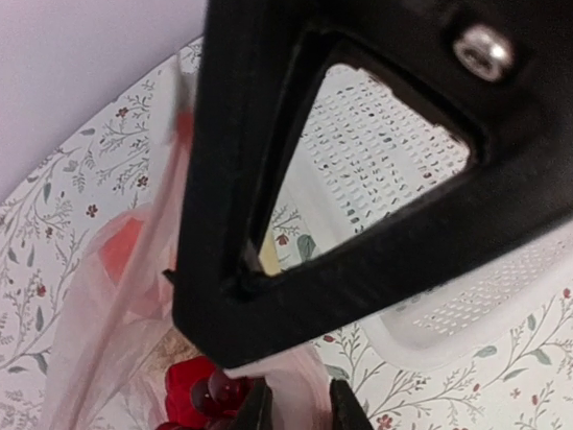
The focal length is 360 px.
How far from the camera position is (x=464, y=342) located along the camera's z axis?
0.649 ft

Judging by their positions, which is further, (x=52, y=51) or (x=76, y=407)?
(x=52, y=51)

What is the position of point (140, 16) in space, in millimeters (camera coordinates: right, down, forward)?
(-204, -273, 411)

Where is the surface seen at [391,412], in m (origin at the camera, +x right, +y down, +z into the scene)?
(0.092, 0.176, 0.273)

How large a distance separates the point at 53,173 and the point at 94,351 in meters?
0.245

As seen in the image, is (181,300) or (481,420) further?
(481,420)

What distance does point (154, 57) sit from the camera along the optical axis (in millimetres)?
476

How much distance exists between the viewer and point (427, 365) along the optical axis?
0.195 m

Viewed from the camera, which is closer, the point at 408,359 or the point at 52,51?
the point at 408,359

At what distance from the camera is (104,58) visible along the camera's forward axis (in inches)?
16.41

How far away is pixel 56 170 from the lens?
41.7 cm

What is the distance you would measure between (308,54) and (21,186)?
0.530 metres

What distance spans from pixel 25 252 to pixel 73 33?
284 millimetres

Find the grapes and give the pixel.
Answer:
[194,427]

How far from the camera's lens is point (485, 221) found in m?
0.036

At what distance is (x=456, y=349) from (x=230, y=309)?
19.6cm

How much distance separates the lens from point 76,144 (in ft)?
1.408

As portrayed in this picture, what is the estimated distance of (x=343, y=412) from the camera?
0.233ft
